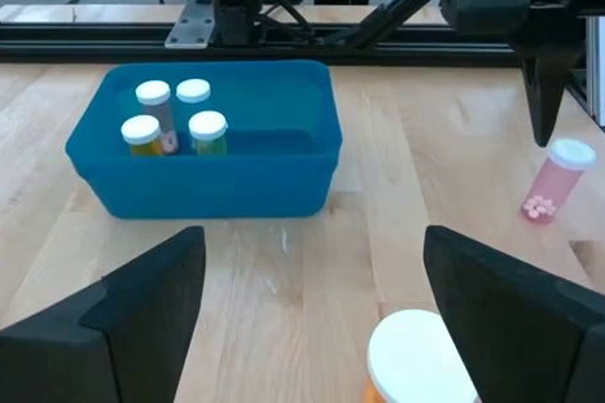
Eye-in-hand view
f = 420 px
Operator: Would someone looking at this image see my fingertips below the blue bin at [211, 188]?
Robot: yes
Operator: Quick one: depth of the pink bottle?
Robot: about 28.6 centimeters
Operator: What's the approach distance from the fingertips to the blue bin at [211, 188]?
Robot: about 17.2 centimeters
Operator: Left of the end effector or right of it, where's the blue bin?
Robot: left
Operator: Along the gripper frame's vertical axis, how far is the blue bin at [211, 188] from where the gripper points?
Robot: 5.3 centimeters down
